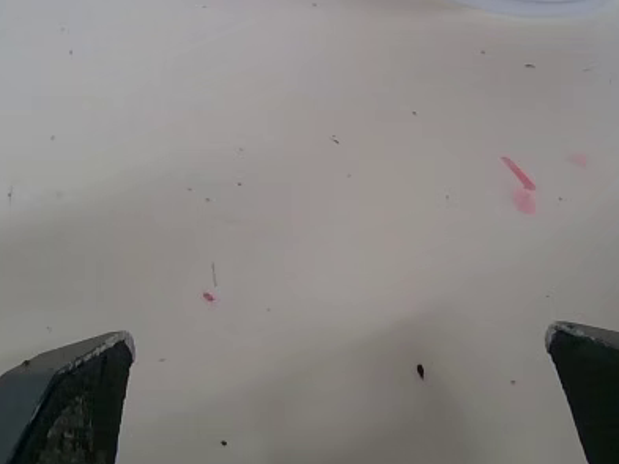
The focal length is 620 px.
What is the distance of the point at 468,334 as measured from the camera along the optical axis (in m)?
0.129

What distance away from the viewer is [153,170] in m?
0.147

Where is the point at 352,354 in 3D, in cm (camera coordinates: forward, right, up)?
(12.4, 0.9, -2.5)

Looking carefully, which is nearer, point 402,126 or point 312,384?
point 312,384

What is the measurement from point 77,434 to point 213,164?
87mm

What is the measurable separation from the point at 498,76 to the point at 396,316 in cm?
9.5

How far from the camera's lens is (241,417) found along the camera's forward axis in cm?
11.2

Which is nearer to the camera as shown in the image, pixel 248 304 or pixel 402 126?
pixel 248 304

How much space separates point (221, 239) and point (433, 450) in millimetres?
62

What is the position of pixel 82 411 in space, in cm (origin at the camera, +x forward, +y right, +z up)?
(7.7, -2.9, -2.3)

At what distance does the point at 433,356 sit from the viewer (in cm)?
12.5

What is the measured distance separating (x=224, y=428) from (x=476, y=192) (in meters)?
0.087

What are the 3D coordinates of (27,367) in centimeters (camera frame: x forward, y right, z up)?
(7.3, -3.4, -1.7)

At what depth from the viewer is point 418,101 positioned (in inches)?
6.98

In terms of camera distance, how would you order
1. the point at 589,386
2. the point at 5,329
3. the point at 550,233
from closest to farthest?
the point at 589,386
the point at 5,329
the point at 550,233

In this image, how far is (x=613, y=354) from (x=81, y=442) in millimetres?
71

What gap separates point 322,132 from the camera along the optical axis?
0.163m

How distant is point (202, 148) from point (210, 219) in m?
0.022

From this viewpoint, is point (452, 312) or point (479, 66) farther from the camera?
point (479, 66)

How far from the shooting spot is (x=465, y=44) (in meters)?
0.199

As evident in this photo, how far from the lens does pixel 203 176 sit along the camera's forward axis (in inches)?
5.84

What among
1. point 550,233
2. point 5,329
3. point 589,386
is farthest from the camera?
point 550,233

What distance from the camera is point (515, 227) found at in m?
0.152
